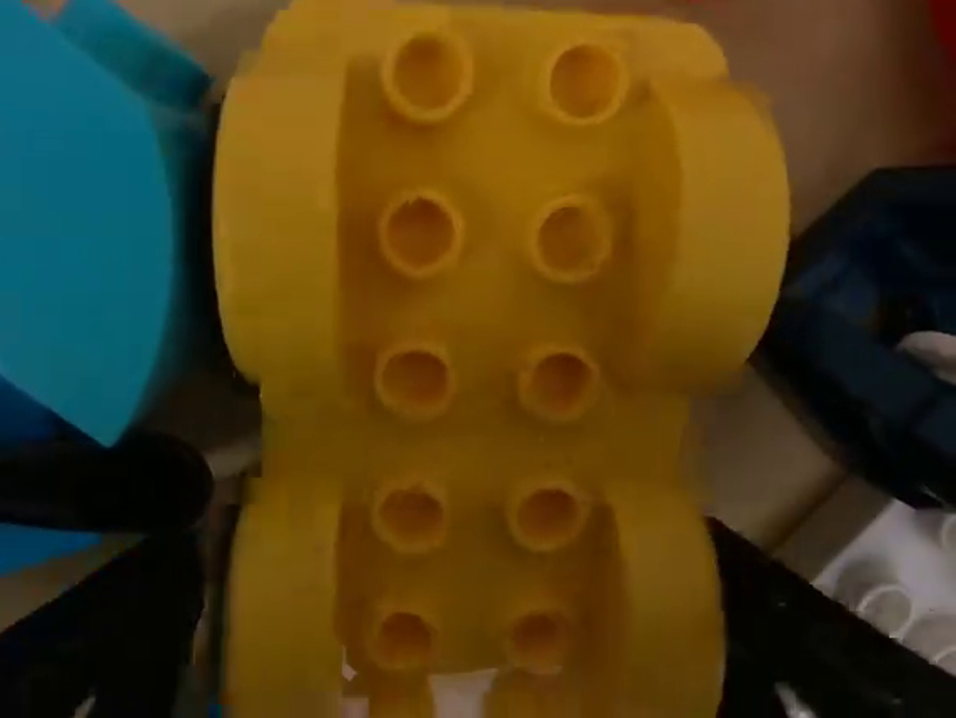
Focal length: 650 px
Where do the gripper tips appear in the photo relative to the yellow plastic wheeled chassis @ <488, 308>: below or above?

below

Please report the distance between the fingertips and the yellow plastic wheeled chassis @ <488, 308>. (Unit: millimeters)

44mm

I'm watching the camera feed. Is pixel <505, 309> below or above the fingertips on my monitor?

above

